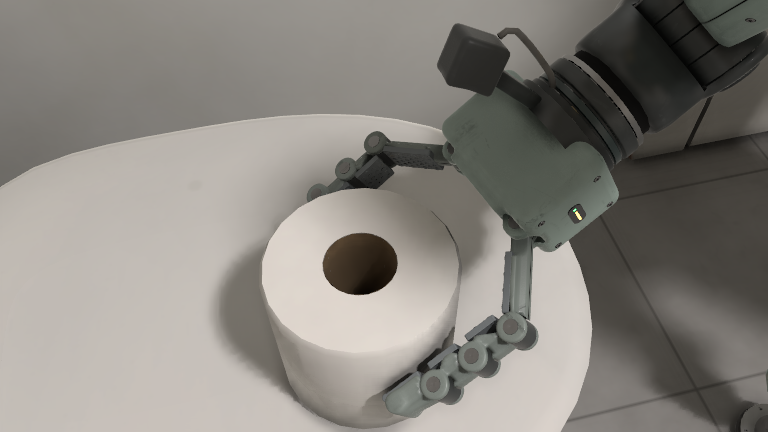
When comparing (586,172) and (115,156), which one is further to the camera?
(115,156)

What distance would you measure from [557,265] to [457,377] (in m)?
0.168

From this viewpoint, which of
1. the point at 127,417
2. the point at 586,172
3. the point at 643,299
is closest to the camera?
the point at 586,172

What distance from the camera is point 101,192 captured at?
51.5 centimetres

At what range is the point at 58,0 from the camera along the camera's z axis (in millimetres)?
709

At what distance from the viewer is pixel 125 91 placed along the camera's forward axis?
2.682ft

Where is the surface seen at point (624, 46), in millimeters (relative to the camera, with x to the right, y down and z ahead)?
(117, -83, 324)

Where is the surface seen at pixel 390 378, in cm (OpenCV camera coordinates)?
(0.3, 8.4, 34.2)

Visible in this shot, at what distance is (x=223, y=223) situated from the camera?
1.613 ft

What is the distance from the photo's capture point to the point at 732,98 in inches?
42.30

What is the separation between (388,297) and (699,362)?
0.733 m

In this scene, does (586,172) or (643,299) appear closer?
(586,172)

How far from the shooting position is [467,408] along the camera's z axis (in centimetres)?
40.3

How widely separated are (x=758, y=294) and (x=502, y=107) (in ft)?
2.656

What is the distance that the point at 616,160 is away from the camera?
34.2cm

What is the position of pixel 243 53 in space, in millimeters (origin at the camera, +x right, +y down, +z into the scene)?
(-173, -200, 814)

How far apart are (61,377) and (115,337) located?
0.039m

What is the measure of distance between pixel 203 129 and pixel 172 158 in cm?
4.2

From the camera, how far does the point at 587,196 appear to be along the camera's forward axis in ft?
1.081

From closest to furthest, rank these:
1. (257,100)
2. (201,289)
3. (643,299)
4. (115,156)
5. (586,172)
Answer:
1. (586,172)
2. (201,289)
3. (115,156)
4. (257,100)
5. (643,299)

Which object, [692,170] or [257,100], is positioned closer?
[257,100]

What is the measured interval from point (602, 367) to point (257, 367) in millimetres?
628

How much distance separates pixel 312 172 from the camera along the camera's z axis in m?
0.522
